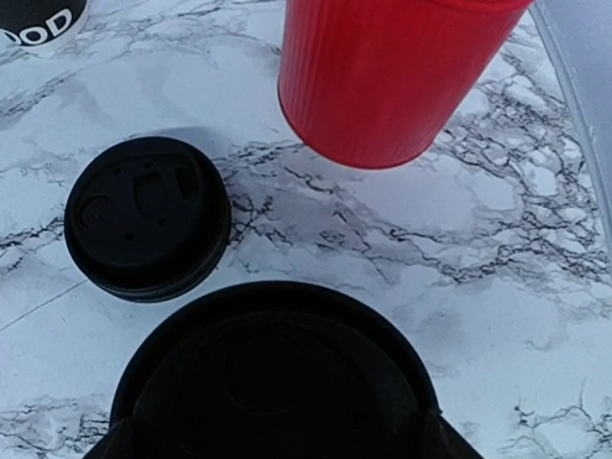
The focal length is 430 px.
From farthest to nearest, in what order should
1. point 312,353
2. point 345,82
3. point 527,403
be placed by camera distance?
point 527,403 > point 345,82 > point 312,353

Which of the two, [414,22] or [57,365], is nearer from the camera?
[414,22]

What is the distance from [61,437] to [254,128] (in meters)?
0.206

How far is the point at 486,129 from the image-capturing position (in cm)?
26.3

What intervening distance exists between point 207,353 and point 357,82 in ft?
0.416

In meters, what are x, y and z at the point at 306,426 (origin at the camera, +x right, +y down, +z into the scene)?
(0.001, 0.043, 0.088)

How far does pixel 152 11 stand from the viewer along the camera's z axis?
26.3 centimetres

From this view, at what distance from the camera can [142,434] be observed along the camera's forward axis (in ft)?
0.276

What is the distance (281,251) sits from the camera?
0.737 feet

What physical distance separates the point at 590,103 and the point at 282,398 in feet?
1.237

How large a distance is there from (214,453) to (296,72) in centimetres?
17.2

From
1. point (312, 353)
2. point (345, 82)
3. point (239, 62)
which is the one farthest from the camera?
point (239, 62)

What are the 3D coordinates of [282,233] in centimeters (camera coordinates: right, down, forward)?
(-1.3, 0.2, 22.7)

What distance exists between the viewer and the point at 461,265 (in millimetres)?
234

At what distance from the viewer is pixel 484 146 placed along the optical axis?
0.850ft

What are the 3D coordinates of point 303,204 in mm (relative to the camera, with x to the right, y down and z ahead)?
(-1, -14, 233)

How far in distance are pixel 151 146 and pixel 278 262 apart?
0.090 metres

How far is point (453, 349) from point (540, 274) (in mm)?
78

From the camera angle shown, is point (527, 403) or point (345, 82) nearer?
point (345, 82)

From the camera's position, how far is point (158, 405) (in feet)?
0.287

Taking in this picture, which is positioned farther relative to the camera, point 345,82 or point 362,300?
point 362,300

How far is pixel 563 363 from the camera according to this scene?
0.224 m

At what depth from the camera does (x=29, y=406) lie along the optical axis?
0.183m
